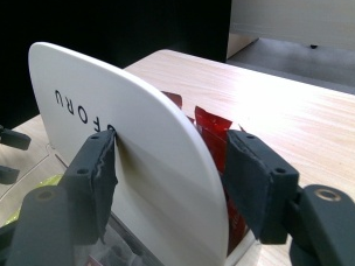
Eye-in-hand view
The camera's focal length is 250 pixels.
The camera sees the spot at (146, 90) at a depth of 3.5 inches.
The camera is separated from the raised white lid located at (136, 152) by 3.6 inches.
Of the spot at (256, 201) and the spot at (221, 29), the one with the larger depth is the spot at (221, 29).
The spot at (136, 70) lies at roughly 22.8 inches from the camera.
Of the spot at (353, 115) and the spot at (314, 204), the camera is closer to the spot at (314, 204).
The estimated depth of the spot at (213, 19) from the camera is 49.6 inches.
